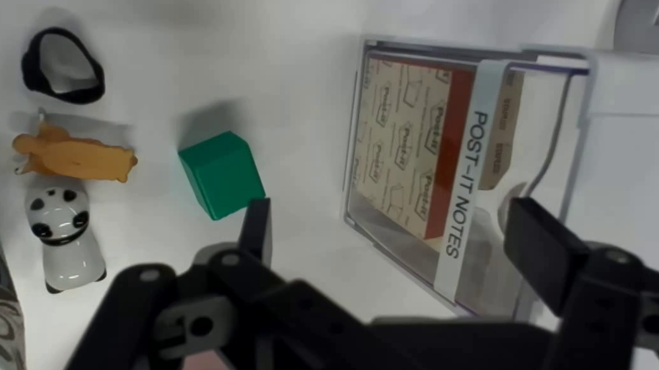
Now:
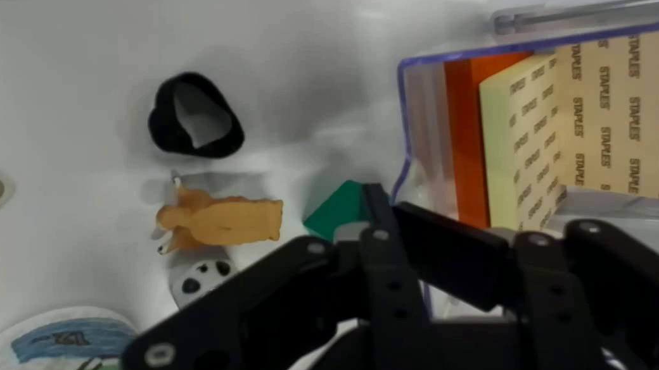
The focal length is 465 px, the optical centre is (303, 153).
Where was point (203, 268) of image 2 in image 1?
[51, 192]
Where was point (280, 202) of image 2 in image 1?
[131, 151]
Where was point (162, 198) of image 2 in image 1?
[27, 129]
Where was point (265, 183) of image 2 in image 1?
[127, 134]
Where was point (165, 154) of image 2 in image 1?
[33, 93]
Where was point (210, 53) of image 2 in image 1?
[87, 16]
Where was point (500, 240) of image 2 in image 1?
on the gripper
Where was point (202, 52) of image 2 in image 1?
[79, 13]
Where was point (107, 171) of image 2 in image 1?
out of view
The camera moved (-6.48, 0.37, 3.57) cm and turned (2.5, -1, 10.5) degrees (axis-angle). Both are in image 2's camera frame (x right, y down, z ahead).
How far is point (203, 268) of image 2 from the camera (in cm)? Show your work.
In image 1: (51, 192)
Lens distortion: small
With the camera's turn undone = (51, 192) rotated by (-2.5, 1, -10.5) degrees = (73, 256)
Parallax in x = 73 - 203 = -130 px
Pixels from centre = 73 - 303 = -230 px
Depth = (focal length * move right - pixels from centre * move ahead) / parallax = (465 * (-6.48) - (-230) * 3.57) / (-130) = (-3013.2 - (-821.1)) / (-130) = -2192.1 / (-130) = 16.9 cm
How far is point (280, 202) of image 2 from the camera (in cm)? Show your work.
In image 1: (131, 151)
Lens distortion: small
With the camera's turn undone = (131, 151) rotated by (-2.5, 1, -10.5) degrees = (144, 202)
Parallax in x = 144 - 280 = -136 px
Pixels from centre = 144 - 303 = -159 px
Depth = (focal length * move right - pixels from centre * move ahead) / parallax = (465 * (-6.48) - (-159) * 3.57) / (-136) = (-3013.2 - (-567.63)) / (-136) = -2445.57 / (-136) = 18.0 cm
